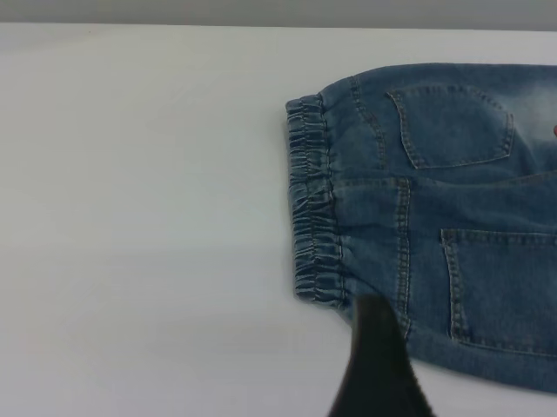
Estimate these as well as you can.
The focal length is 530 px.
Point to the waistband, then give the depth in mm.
(311,199), 515 mm
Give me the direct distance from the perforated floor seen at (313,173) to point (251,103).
no perforated floor visible
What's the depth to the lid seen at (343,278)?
not visible
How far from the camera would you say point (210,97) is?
627 mm
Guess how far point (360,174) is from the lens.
527 mm
